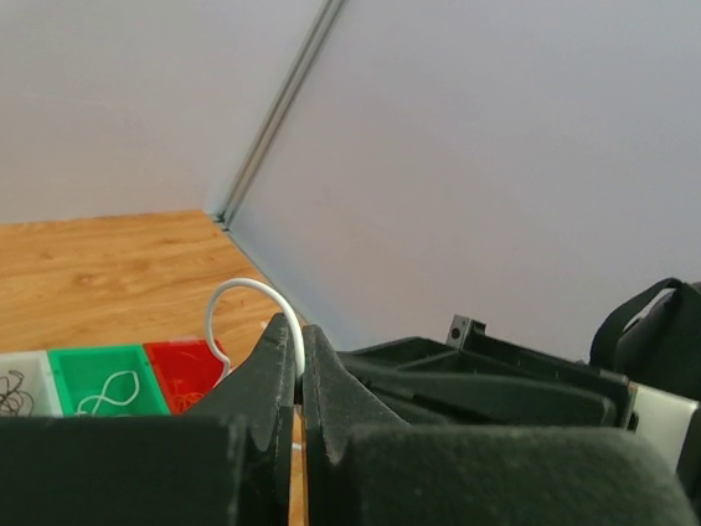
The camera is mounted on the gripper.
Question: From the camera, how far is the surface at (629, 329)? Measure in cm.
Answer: Depth: 29.4 centimetres.

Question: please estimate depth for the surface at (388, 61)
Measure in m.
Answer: The camera is 0.981 metres from the surface at (388, 61).

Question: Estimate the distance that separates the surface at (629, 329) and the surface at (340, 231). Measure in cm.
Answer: My estimate is 81.4 centimetres.

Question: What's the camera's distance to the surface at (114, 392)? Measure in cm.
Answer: Depth: 67.1 centimetres.

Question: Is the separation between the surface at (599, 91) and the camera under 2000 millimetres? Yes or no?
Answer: Yes.

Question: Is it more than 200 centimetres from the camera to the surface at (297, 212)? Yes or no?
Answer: No.

